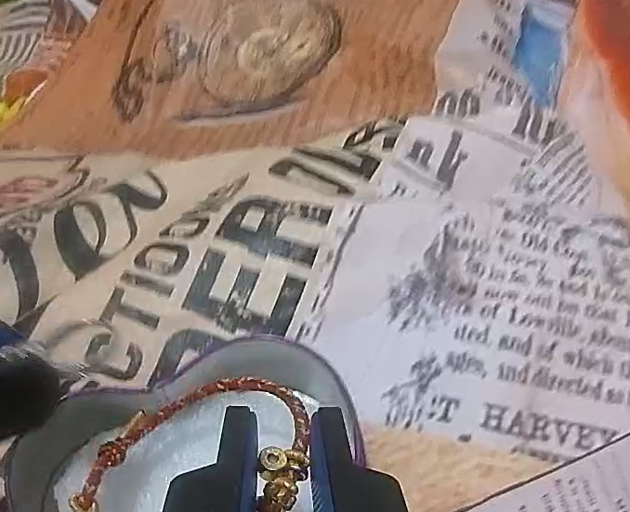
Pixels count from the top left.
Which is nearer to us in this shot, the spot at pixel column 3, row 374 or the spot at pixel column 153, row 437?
The spot at pixel column 3, row 374

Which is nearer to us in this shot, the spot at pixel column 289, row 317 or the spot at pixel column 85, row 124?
The spot at pixel column 289, row 317

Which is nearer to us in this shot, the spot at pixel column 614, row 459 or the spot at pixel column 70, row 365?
The spot at pixel column 614, row 459

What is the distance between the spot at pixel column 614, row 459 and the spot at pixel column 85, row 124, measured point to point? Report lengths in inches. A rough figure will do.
19 inches

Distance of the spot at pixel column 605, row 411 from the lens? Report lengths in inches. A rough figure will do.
7 inches

